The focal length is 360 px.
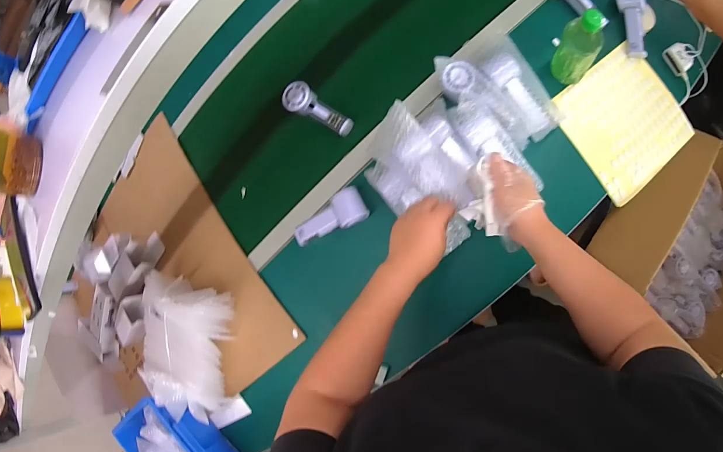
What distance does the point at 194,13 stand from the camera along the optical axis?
239mm

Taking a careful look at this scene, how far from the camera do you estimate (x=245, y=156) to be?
0.762 metres

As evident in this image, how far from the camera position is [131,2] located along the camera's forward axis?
227 millimetres

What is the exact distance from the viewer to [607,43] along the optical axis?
1.668 feet

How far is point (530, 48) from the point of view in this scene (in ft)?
1.928

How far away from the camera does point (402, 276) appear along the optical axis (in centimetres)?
36.4

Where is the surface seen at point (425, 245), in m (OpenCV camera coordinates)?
(0.062, 0.019, 0.344)

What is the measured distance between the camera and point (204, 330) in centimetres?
70.0

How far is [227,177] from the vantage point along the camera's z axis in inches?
30.80

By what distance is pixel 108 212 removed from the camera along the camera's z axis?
916 millimetres

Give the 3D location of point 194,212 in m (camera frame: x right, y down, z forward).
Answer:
(-0.410, -0.026, 0.814)
